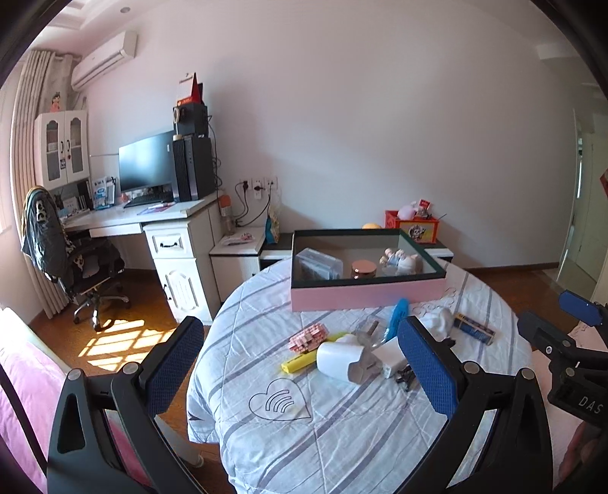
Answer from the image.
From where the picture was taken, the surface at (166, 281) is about 47.0 in away.
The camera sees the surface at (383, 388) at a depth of 9.1 in.
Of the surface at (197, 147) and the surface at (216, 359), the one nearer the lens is the surface at (216, 359).
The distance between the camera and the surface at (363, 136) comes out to 52.9 in.
